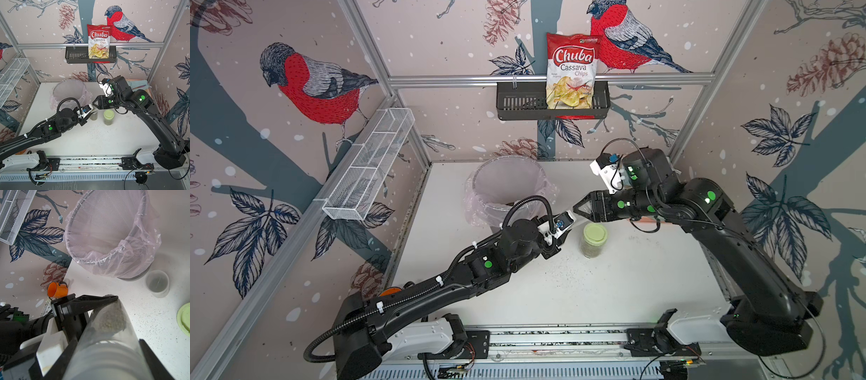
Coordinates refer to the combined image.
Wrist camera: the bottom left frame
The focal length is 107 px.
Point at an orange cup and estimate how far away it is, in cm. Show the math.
Location: (56, 289)
Endpoints: (47, 289), (67, 292)
Size in the image = sqrt((67 - 47)^2 + (292 - 289)^2) = 20 px
Physical size ≈ 11.8 cm
Depth = focal length * physical size / size in the image = 107 * 11.8 / 20 = 63.1 cm
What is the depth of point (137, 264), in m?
0.299
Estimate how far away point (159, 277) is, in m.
0.310
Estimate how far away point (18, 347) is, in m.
0.153
